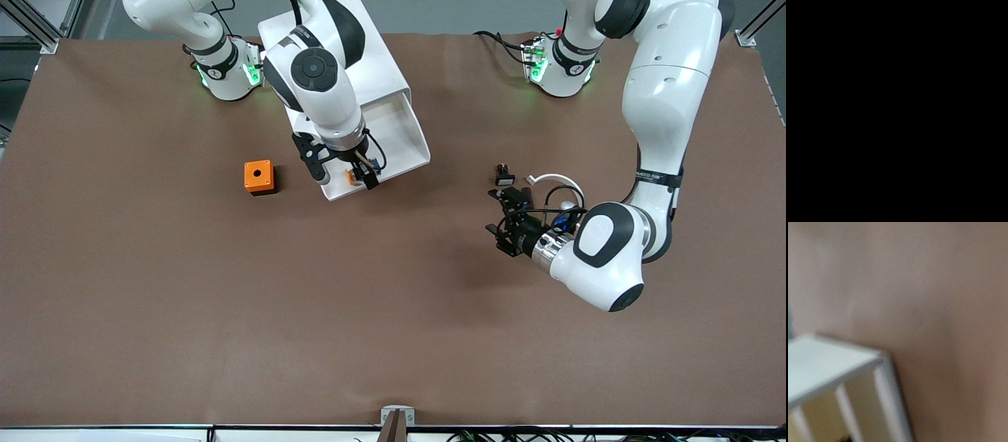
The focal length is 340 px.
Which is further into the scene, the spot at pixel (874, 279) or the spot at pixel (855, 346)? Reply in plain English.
The spot at pixel (855, 346).
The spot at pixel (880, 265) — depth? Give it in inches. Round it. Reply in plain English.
Looks like 18 inches.
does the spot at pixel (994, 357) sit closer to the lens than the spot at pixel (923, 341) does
Yes
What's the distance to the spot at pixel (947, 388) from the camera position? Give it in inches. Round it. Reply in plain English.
Around 17 inches.
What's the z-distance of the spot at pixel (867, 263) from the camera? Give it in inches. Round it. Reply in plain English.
That's 19 inches.
